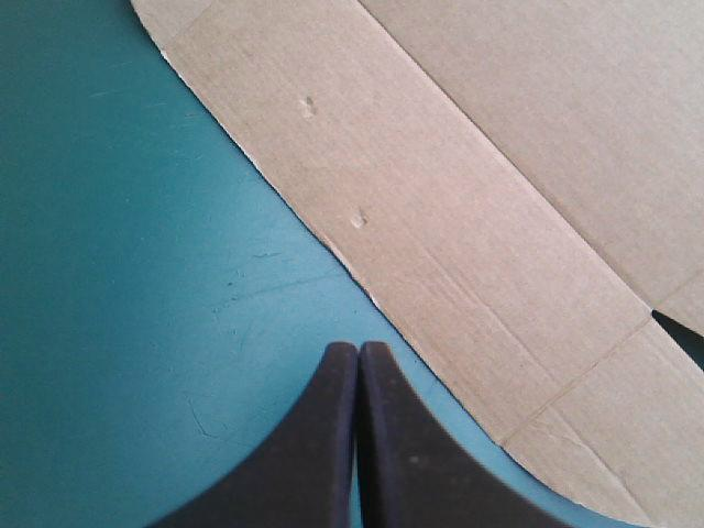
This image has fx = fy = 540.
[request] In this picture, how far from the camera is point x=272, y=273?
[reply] I'd say 11.3 inches.
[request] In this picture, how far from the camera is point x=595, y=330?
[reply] I'd say 11.1 inches.
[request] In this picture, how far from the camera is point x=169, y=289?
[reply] I'd say 11.1 inches.
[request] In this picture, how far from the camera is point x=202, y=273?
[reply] I'd say 11.2 inches.
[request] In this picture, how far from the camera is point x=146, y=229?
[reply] I'd say 11.3 inches.
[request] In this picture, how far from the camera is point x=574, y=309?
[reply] I'd say 11.2 inches.
